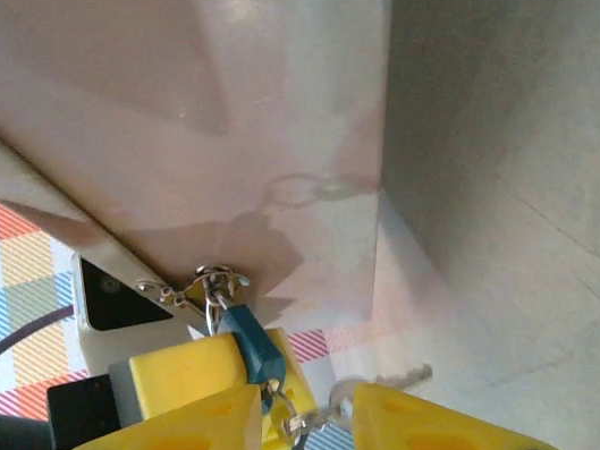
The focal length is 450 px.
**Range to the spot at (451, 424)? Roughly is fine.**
71 mm, roughly.

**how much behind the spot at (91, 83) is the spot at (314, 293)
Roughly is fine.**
102 mm.

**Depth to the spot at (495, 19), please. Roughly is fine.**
Its depth is about 128 mm.

